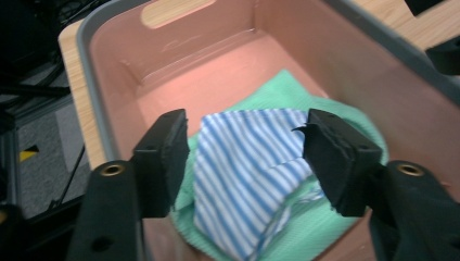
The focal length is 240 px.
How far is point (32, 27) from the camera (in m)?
1.090
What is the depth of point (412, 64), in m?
0.148
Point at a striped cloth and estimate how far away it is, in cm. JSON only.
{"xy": [251, 169], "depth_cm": 18.0}
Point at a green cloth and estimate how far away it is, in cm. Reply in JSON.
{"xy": [317, 225], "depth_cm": 17.8}
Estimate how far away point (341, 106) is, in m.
0.209
